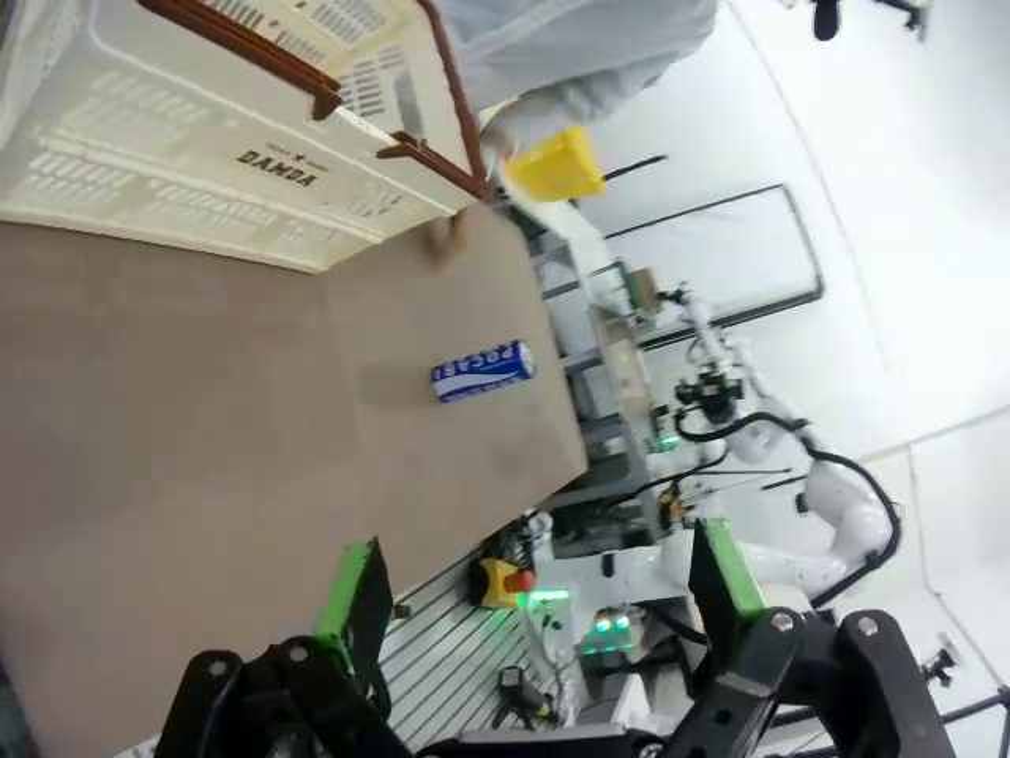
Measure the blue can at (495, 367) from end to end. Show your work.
Real size ≈ 13.2 cm
Edge pixels: (434, 388), (530, 356)
Size in pixels = √((530 - 434)² + (388 - 356)²) = 101 px
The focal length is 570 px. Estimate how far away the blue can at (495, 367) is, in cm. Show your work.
Distance from the camera = focal length · real size / size in pixels = 570 · 13.2 / 101 = 74.5 cm
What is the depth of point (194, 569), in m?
0.35
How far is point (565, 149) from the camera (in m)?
1.37
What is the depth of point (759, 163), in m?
4.14
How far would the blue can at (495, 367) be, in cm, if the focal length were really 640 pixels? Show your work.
Distance from the camera = focal length · real size / size in pixels = 640 · 13.2 / 101 = 83.6 cm
